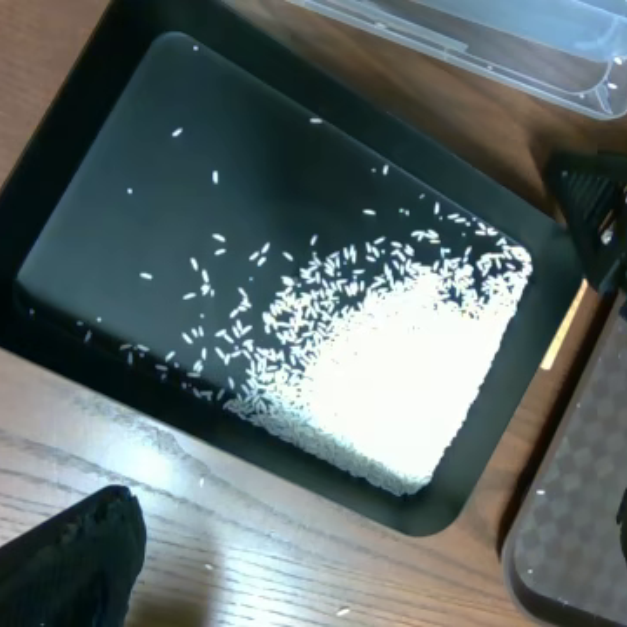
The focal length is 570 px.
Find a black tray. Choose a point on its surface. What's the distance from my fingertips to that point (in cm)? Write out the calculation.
Where the fingertips would meet: pixel (373, 515), depth ≈ 9.5 cm
Black tray: pixel (241, 72), depth ≈ 30.5 cm
Forward = object depth − fingertip depth = 30.5 − 9.5 = 21.0 cm
Right of the fingertips ≈ -7.4 cm
Down from the fingertips ≈ -16.5 cm
Distance = √(forward² + right² + down²) = √(21.0² + (-7.4)² + (-16.5)²) = 27.7 cm
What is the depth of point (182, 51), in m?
0.30
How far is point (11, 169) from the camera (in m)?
0.28
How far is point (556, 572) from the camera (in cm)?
36.6
